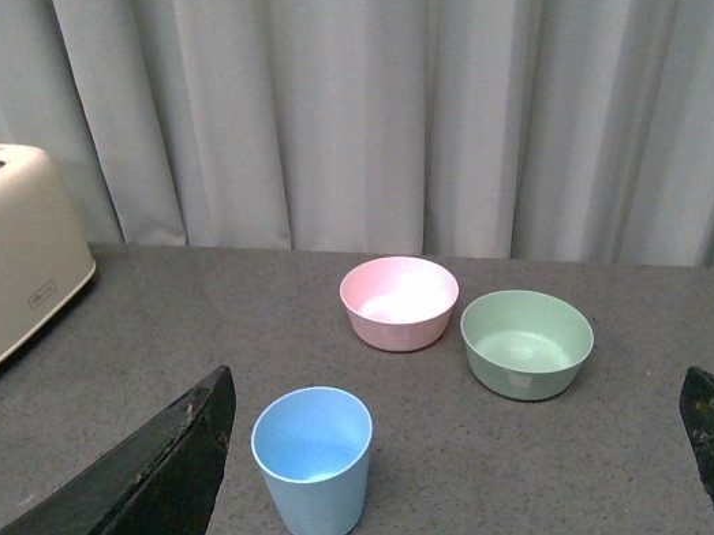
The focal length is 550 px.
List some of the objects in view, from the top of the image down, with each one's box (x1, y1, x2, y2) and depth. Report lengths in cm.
pink bowl: [340, 257, 459, 352], 60.1 cm
green bowl: [461, 291, 594, 401], 53.6 cm

